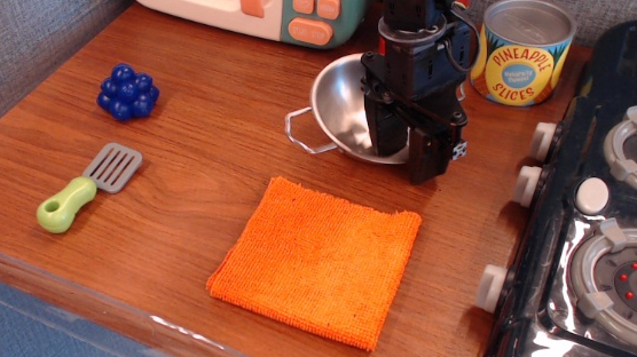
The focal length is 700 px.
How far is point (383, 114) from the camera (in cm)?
48.6
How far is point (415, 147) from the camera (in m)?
0.45
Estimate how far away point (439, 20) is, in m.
0.42
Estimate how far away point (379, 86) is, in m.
0.48
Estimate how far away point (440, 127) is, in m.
0.43
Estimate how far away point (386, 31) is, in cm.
41.7
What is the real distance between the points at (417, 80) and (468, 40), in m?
0.04
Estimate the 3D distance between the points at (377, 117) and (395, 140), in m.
0.03
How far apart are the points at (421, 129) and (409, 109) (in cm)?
2.8
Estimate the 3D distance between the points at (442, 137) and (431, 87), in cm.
3.4
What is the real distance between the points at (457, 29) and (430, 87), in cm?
3.9
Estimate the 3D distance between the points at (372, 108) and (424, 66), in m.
0.06
